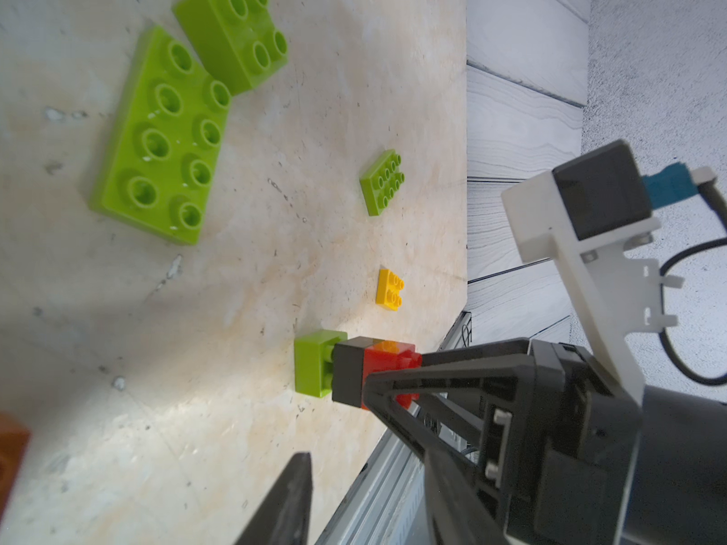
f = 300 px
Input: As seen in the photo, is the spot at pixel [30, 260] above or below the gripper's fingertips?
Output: above
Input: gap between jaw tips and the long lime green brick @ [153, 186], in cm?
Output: 10.6 cm
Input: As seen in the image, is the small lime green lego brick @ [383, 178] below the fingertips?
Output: no
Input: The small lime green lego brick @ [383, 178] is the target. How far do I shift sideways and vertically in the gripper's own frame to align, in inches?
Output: right 0.7 in / up 1.9 in
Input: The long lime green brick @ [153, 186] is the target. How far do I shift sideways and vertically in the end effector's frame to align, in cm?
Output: left 6.8 cm / up 7.1 cm
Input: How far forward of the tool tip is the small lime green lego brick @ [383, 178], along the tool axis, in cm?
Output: 20.7 cm
